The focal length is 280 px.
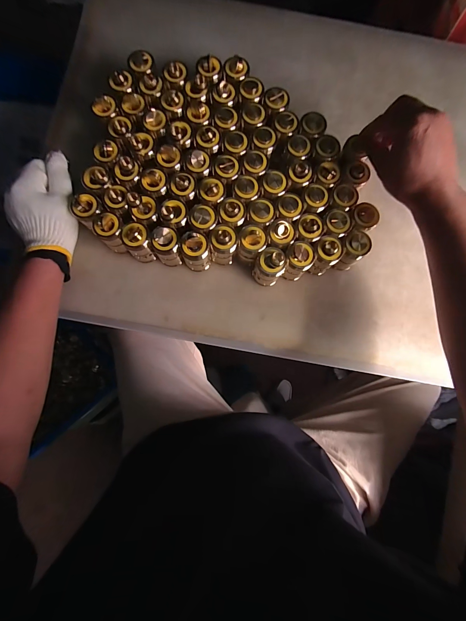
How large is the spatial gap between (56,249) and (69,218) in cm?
4.7

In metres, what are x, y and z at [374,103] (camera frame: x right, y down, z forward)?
(0.237, -0.347, 0.474)

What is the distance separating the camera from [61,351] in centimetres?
75.3

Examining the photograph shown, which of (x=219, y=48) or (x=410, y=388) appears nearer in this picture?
(x=219, y=48)

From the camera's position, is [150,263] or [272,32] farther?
[272,32]

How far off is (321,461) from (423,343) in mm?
254

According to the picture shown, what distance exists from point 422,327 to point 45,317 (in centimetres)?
51.3

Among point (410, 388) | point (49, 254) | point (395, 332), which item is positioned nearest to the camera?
point (49, 254)

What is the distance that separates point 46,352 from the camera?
1.095 feet

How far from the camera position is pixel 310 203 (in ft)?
1.27

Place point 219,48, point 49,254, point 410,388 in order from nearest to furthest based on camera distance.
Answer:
point 49,254
point 219,48
point 410,388

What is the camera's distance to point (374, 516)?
49.6 cm

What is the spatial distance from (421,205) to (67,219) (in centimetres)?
44.1

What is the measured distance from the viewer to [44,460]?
0.95m

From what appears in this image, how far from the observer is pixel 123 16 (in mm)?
482

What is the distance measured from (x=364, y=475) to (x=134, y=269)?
52.1cm

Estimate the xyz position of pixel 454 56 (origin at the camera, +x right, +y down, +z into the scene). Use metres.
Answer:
(0.389, -0.446, 0.496)

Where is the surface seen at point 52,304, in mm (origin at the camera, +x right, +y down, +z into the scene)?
(-225, -8, 353)

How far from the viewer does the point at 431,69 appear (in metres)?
0.48

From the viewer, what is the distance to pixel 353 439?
530mm

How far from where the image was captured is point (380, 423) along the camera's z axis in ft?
1.75

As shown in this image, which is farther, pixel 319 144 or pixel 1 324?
pixel 319 144

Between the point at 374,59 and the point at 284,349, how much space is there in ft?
1.69
